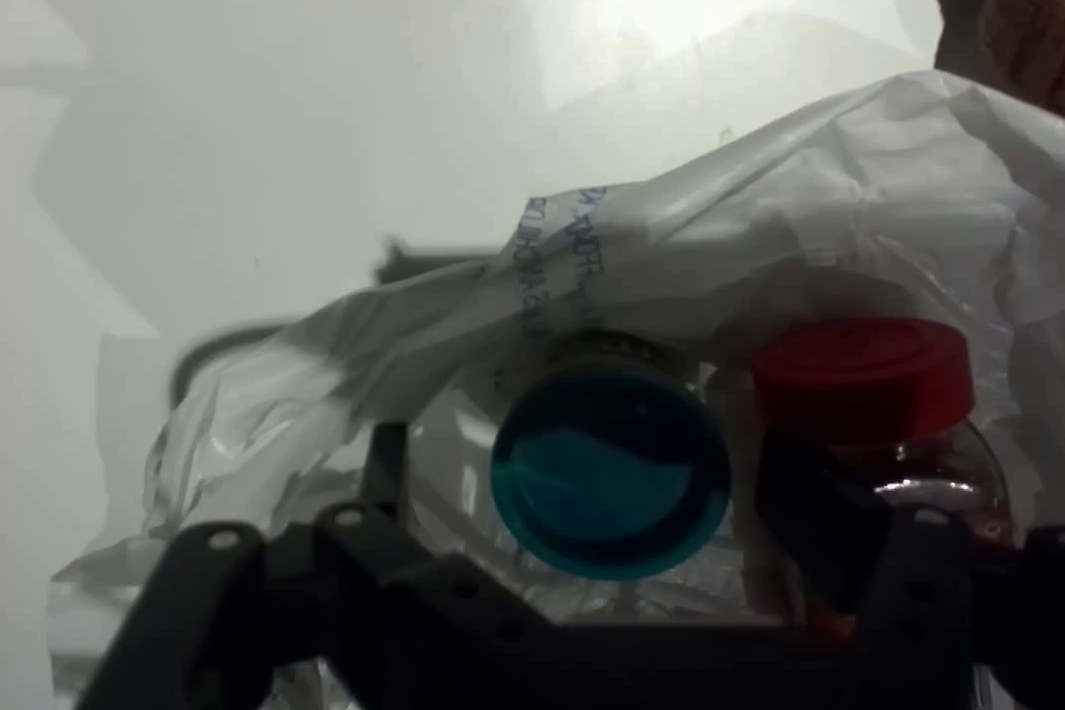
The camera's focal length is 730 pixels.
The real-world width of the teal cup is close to 0.05 meters.
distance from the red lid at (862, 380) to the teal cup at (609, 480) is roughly 0.06 meters
